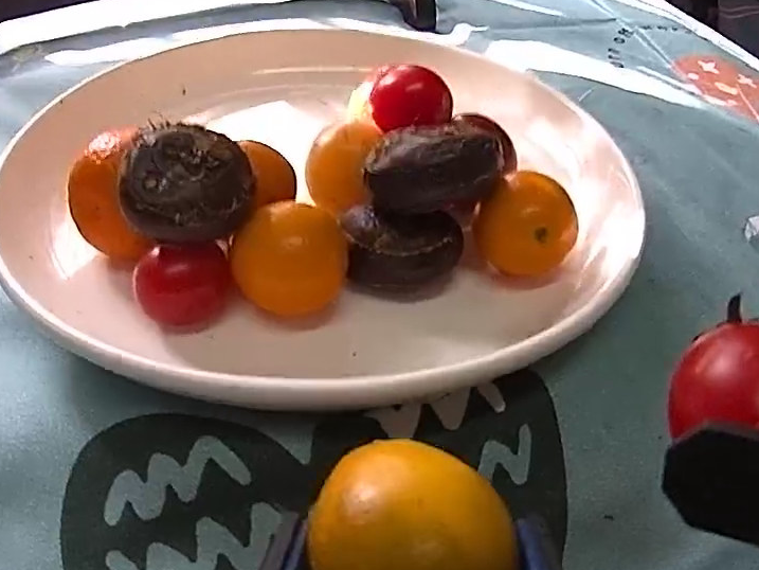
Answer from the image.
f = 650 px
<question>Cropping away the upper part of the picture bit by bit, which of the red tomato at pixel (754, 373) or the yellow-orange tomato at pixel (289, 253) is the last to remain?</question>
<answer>the red tomato</answer>
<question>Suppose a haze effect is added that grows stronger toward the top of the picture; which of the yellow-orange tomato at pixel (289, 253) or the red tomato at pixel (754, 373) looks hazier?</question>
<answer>the yellow-orange tomato</answer>
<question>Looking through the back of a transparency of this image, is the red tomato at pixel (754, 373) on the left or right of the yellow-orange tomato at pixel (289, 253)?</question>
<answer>left</answer>
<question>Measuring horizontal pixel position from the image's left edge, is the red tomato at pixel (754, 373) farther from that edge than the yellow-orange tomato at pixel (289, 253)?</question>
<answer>yes</answer>
